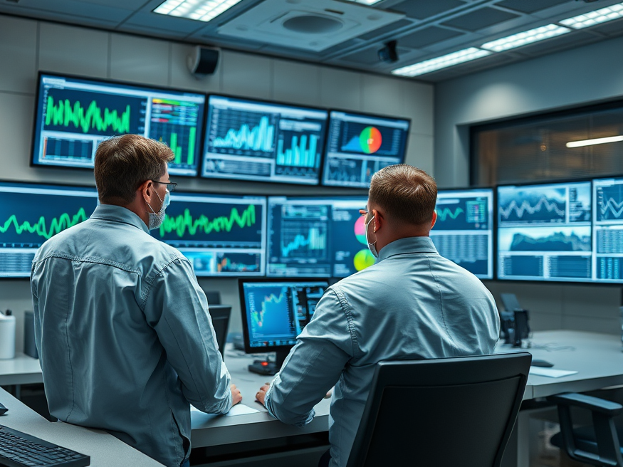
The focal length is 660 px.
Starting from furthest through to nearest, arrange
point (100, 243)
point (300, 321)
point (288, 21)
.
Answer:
point (288, 21)
point (300, 321)
point (100, 243)

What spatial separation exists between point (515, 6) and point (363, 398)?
8.69 ft

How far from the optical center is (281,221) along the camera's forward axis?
13.4 feet

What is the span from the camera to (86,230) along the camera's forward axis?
153cm

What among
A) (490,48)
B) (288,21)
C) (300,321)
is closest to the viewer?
(300,321)

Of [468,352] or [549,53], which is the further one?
[549,53]

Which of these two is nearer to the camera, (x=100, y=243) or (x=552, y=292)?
(x=100, y=243)

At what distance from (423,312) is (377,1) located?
7.34 feet

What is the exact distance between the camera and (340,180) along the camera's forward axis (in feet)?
14.7

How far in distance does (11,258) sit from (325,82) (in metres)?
2.32

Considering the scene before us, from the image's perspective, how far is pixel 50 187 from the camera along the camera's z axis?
138 inches

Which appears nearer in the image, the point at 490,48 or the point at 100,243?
the point at 100,243

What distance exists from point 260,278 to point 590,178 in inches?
79.2

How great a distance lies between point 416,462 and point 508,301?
2.28 m

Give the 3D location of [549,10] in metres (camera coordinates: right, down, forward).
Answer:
(1.25, -1.17, 3.50)

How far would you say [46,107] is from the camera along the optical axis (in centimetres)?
350

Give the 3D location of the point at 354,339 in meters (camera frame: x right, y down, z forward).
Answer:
(0.09, 0.23, 1.47)

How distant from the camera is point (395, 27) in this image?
376 centimetres

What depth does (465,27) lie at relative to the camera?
376 centimetres

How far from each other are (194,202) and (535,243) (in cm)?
198

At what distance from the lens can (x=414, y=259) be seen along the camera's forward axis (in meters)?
1.57

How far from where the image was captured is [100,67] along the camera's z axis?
3737mm

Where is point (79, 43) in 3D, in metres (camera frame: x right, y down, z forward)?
(-1.31, -1.07, 3.67)
